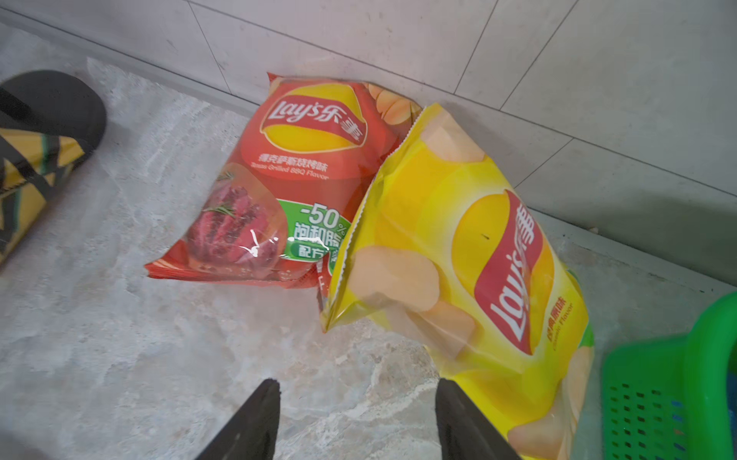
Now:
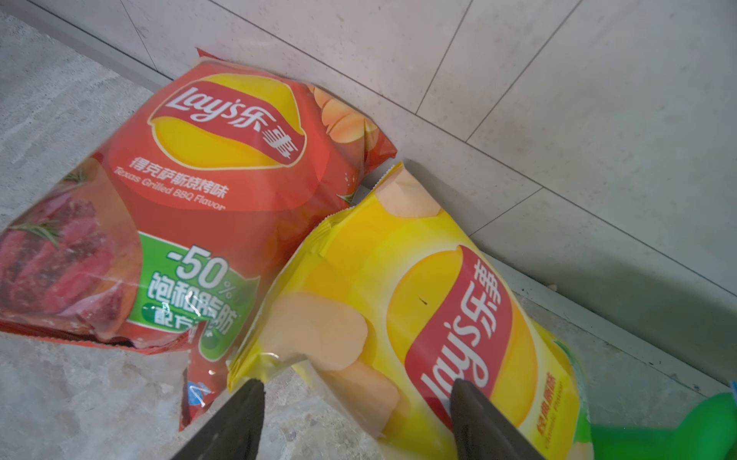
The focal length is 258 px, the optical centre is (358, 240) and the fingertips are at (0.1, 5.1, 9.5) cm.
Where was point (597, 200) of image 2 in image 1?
[625, 142]
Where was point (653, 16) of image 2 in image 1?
out of view
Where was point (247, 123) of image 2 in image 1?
[328, 117]
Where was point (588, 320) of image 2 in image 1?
[632, 256]
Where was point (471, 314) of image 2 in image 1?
[519, 250]
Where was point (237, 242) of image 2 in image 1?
[341, 199]
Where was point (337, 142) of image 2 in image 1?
[390, 125]
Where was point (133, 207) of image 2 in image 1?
[268, 185]
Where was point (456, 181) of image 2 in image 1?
[494, 144]
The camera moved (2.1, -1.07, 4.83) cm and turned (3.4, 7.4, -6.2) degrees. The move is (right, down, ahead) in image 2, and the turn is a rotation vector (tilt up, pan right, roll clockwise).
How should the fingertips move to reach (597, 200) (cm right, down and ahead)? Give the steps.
Match in image 1: (625, 142)
Lens distortion: small
Without the rotation = (625, 142) rotated by (-3.4, -7.4, 6.2) degrees = (567, 193)
Shift in x = 567 - 597 = -30 px
Pixels from centre = 567 - 358 = 209 px
Depth = (focal length * move right - pixels from centre * move ahead) / shift = (258 * 2.1 - 209 * 4.83) / (-30) = (541.8 - 1009.47) / (-30) = -467.67 / (-30) = 15.6 cm
Right of the camera = (x - centre x) * depth / focal length = (597 - 358) * 15.6 / 258 = 14.5 cm
Down from the camera = (y - centre y) * depth / focal length = (200 - 240) * 15.6 / 258 = -2.4 cm
Offset = (right, down, depth) - fingertips = (14.5, -2.4, 15.6) - (0.1, 5.1, 9.5) = (14.4, -7.5, 6.1) cm
Would closing now pinch that exact spot? no
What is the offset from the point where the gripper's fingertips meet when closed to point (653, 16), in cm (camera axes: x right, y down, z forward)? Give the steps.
Match in image 1: out of view, so can't triangulate
Depth ≈ 9.0 cm
Right of the camera ≈ 10.2 cm
Down from the camera ≈ -7.3 cm
Offset = (right, down, depth) - fingertips = (10.2, -7.3, 9.0) - (0.1, 5.1, 9.5) = (10.1, -12.4, -0.5) cm
Would closing now pinch that exact spot? no
